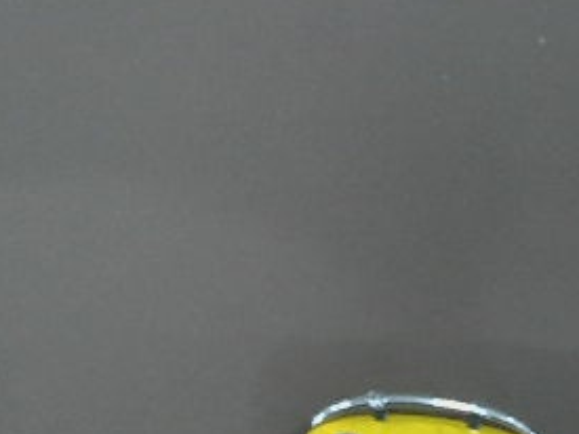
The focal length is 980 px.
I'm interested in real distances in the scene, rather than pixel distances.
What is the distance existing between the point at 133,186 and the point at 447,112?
0.207 ft

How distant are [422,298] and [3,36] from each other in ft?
0.31

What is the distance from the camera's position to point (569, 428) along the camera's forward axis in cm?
19.3

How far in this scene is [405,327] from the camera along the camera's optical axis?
0.19m

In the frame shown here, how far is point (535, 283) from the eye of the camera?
19.4cm

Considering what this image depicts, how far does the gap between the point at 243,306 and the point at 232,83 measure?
0.143 ft

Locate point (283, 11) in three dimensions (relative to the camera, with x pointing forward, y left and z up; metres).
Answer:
(0.192, 0.001, 0.040)

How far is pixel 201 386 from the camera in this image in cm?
18.9

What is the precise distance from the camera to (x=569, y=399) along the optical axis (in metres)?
0.19

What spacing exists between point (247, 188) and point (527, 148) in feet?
0.18

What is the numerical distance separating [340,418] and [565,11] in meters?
0.09

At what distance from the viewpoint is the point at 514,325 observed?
19.3cm

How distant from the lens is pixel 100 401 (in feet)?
0.62

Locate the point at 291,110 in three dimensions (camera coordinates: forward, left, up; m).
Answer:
(0.191, 0.000, 0.021)

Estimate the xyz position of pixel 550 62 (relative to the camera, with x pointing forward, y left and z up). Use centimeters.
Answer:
(19.5, -5.2, 3.1)

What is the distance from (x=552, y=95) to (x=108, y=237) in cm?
9.2

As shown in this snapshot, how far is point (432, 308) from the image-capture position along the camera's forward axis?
0.19 metres

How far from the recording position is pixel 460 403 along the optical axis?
19.2cm
